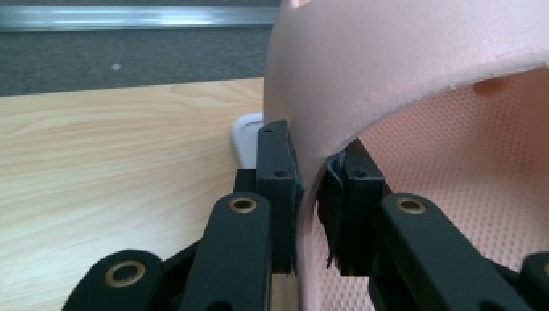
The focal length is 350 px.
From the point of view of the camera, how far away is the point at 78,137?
30.8cm

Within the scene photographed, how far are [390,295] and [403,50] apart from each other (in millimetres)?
54

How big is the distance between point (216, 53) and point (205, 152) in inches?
36.40

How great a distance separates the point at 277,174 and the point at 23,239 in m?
0.27

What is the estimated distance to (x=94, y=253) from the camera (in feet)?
0.91

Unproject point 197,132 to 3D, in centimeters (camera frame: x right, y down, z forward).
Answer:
(-7.7, -2.2, 34.5)

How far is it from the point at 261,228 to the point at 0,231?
0.29 metres

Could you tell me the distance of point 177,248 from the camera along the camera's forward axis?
299 mm

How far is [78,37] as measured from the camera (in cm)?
105.4

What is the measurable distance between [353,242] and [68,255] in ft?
0.87

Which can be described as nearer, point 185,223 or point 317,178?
point 317,178

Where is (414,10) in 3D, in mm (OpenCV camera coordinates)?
(34, -35, 84)

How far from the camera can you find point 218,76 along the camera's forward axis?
115.4 cm

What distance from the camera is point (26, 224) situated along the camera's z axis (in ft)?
0.89

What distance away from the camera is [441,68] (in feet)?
0.25

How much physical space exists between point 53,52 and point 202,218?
98.3 cm

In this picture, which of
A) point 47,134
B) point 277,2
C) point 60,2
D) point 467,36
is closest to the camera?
point 467,36

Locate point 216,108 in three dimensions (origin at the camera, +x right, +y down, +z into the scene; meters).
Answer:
(-0.060, -0.049, 0.363)

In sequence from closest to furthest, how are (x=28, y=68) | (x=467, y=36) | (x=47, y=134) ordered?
(x=467, y=36) < (x=47, y=134) < (x=28, y=68)

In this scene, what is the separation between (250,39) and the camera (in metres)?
1.26

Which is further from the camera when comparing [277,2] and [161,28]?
[277,2]

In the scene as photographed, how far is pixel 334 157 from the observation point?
0.09 meters

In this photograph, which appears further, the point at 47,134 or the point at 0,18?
the point at 0,18
